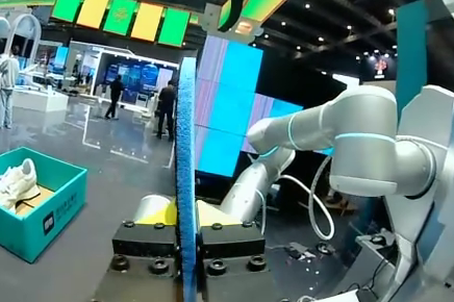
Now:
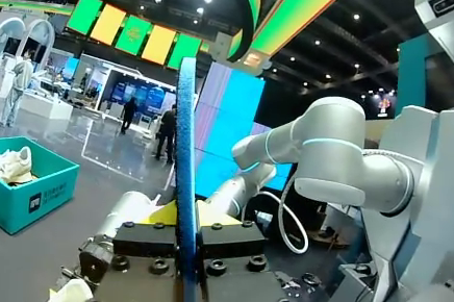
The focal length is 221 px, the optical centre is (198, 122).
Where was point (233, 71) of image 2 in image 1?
[229, 43]
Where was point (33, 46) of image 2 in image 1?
[20, 42]
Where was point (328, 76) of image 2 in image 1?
[321, 39]
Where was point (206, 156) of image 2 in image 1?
[210, 132]
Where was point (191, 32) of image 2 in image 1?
[178, 6]
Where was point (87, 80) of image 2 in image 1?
[79, 67]
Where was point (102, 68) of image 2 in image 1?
[92, 52]
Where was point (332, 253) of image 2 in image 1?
[344, 220]
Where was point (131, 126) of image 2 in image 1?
[128, 106]
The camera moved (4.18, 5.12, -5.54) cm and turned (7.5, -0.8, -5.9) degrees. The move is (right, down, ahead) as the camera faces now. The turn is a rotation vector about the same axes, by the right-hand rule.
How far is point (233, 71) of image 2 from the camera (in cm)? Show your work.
Same point in image 1: (229, 43)
Lens distortion: small
Without the rotation = (229, 43) rotated by (-7.5, 0.8, 5.9) degrees = (237, 78)
Disparity in y = 78 - 71 = 7 px, too small to triangulate
Depth by eye ≈ 233.5 cm
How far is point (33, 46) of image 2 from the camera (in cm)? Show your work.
Same point in image 1: (20, 42)
Lens distortion: too large to triangulate
Depth by eye ≈ 471.6 cm
